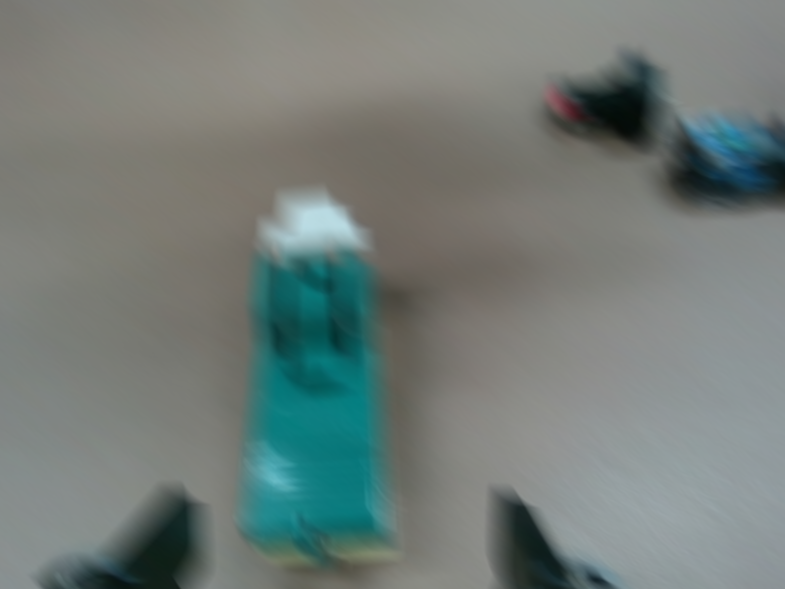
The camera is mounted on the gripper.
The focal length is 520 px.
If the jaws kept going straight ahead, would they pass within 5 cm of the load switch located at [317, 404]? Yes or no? yes
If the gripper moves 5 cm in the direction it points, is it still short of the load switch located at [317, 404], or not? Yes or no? no
